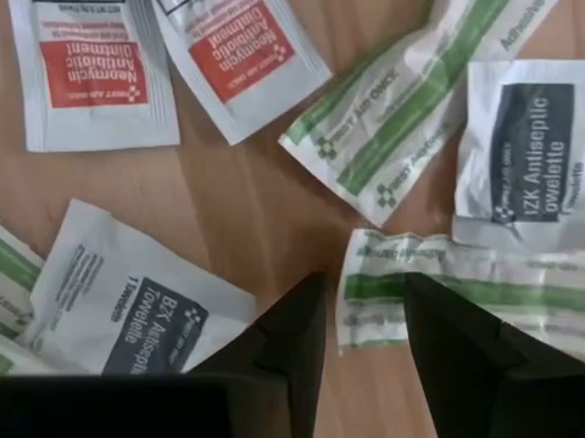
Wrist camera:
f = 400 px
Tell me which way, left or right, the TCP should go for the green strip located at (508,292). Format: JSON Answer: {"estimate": "right"}
